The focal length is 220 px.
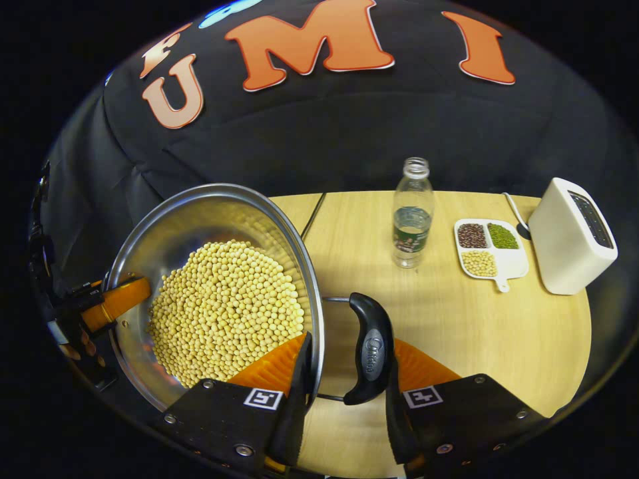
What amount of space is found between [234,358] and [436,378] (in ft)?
0.518

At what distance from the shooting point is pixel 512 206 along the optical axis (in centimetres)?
32.8

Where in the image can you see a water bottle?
[412, 213]

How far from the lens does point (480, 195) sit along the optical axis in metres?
0.383

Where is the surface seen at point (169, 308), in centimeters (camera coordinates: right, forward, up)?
(-16.1, 18.0, -7.6)

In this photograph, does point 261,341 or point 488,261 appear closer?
point 261,341

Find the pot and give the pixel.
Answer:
[179, 219]

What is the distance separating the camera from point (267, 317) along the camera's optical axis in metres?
0.168

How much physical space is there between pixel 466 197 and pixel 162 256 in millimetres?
539

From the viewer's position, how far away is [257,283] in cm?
18.6

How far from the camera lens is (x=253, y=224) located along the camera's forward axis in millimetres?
184

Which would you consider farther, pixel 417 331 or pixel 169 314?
pixel 417 331

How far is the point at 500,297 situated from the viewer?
0.228m

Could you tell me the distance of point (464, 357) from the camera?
19.3cm

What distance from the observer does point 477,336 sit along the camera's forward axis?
0.205m

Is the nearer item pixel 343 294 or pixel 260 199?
pixel 260 199

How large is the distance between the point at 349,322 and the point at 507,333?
235mm

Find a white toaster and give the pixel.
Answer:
[572,236]

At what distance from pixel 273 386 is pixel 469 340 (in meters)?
0.264

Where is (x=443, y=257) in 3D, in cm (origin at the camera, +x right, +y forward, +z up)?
(19.5, 30.6, -2.9)
